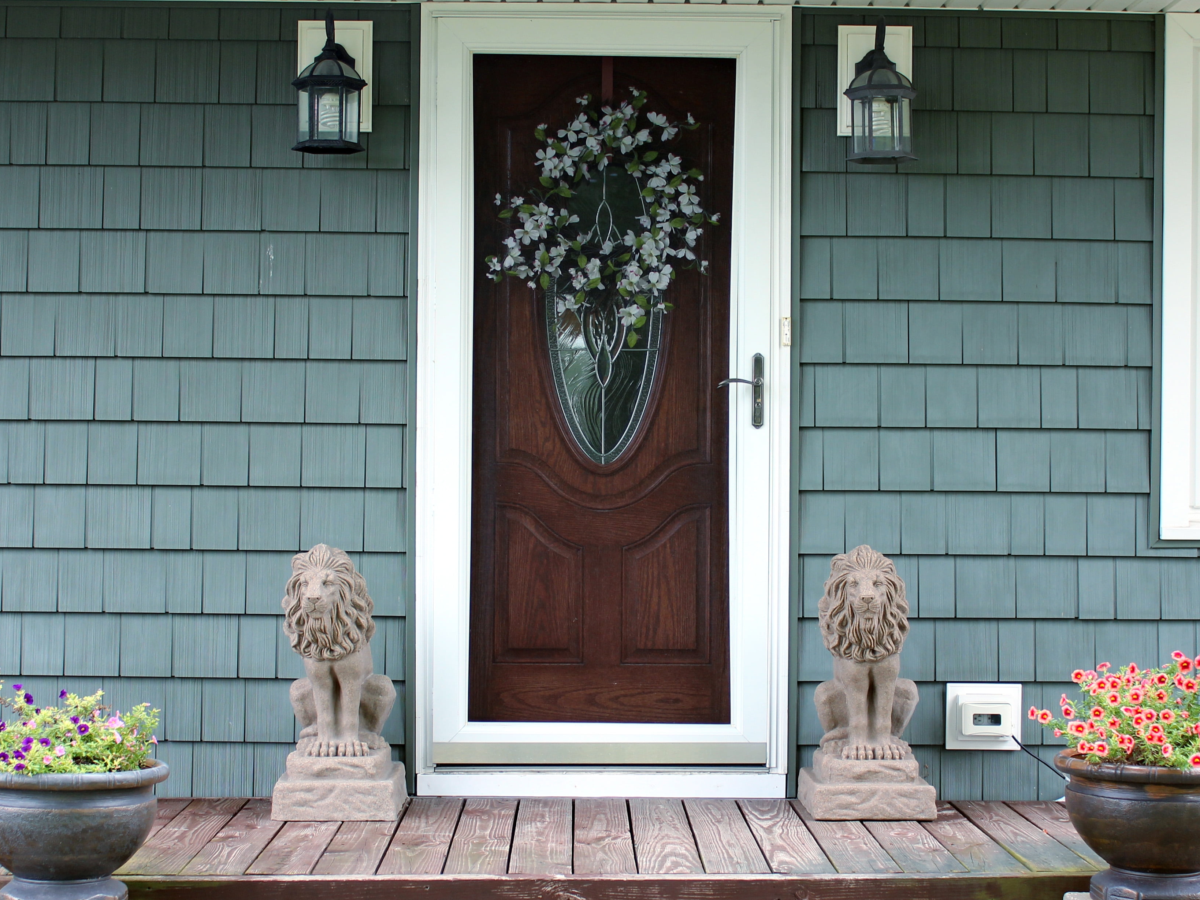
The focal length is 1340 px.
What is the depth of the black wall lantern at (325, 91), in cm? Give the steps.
Edges: (330, 11), (330, 153)
True size ~ 35.2 cm
Apparent size = 153 - 11 = 142 px
Depth = focal length * true size / apparent size = 1340 * 35.2 / 142 = 332.2 cm
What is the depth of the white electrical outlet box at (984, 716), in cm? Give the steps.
Edges: (945, 716), (1022, 716)
True size ~ 20.1 cm
Apparent size = 1022 - 945 = 77 px
Depth = focal length * true size / apparent size = 1340 * 20.1 / 77 = 349.8 cm
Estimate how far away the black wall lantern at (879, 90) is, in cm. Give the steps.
Edges: (880, 17), (880, 162)
True size ~ 36.5 cm
Apparent size = 162 - 17 = 145 px
Depth = focal length * true size / apparent size = 1340 * 36.5 / 145 = 337.3 cm
